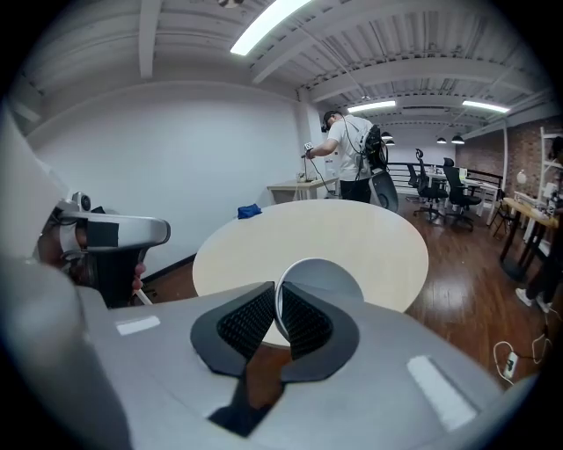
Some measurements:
Pick the farther one: the paper cup @ <328, 280> or the spot at <258, 203>. The spot at <258, 203>
Estimate the distance from the camera to the spot at <231, 200>. 6.2 ft
what is distance of the spot at <283, 112> to the camera 7.0 ft
